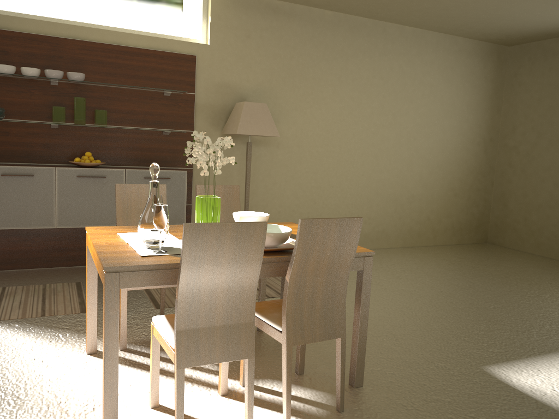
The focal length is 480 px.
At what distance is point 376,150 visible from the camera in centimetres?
645

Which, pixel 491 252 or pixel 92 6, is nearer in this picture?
pixel 92 6

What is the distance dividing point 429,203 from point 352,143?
1.62 meters

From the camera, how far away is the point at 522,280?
17.7 feet

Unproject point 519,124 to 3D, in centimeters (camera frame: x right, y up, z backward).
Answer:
(351, 124, -709)

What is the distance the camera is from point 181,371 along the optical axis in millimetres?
2032

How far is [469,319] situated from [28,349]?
3.28 meters

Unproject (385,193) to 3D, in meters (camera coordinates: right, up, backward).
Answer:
(1.45, 0.22, -6.61)

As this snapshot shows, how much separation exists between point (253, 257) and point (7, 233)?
360 cm

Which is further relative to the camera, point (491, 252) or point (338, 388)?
point (491, 252)

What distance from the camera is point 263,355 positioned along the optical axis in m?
3.10

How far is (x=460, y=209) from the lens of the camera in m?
7.27

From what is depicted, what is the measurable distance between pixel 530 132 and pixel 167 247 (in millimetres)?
6246

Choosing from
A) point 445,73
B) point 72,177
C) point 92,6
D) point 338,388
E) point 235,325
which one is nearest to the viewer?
point 235,325

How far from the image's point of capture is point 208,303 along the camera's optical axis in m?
2.06

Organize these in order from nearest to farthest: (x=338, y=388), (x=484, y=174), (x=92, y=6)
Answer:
1. (x=338, y=388)
2. (x=92, y=6)
3. (x=484, y=174)

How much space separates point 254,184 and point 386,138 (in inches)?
78.6

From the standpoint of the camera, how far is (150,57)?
5000 mm

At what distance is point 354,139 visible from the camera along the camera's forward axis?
6271 mm

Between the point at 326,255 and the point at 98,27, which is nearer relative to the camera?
the point at 326,255

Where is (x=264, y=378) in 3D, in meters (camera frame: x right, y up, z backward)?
(-0.09, -0.98, -2.80)

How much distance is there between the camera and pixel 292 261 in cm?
224

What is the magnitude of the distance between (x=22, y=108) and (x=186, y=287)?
3515 millimetres
